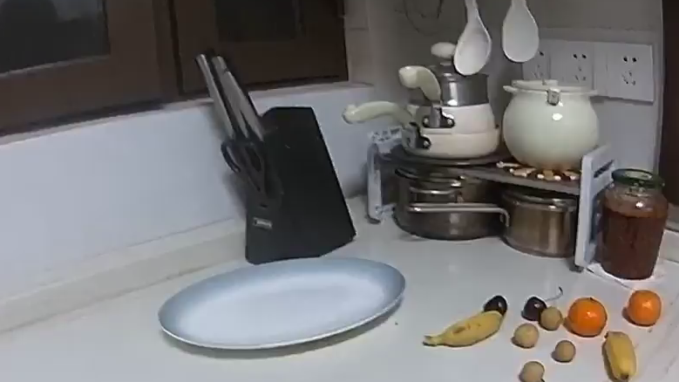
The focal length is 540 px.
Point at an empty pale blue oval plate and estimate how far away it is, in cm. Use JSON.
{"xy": [283, 304], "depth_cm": 68.5}
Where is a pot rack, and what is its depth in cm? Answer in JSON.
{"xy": [586, 210], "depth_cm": 64.3}
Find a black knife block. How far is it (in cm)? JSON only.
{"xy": [295, 189], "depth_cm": 77.5}
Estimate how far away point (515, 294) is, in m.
0.652
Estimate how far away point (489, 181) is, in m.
0.803
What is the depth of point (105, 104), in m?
0.726
